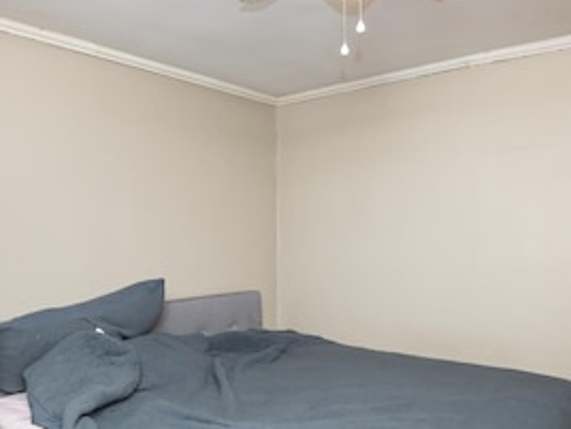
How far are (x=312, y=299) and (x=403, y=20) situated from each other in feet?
6.97

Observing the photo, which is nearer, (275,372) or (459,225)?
(275,372)

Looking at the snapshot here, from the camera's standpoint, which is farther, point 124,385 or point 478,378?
point 478,378

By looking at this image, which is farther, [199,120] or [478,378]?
[199,120]

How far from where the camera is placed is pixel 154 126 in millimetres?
3540

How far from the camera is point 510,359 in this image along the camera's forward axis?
3.32 metres

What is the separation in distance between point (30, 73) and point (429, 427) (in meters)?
2.53

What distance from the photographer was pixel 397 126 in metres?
3.84

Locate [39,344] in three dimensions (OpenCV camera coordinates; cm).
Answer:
(-114, 61, 248)

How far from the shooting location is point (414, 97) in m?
3.77

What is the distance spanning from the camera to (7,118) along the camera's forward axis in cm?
279

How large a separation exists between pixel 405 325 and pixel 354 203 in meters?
0.91

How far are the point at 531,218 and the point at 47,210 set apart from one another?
2.71 meters

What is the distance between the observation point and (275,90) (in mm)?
4248

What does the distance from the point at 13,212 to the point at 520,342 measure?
9.52 feet

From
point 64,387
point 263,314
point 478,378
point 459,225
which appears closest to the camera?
point 64,387

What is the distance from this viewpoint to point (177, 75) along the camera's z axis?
368 centimetres

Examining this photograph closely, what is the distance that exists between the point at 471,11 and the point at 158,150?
1928mm

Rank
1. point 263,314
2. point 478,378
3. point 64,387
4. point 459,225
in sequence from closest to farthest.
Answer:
point 64,387, point 478,378, point 459,225, point 263,314

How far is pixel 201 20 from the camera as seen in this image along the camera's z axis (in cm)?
283

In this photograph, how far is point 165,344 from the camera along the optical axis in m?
2.74

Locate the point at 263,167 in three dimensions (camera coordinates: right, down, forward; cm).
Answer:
(-19, -34, 437)

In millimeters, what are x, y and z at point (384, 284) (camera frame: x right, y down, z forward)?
(665, 499, 3846)
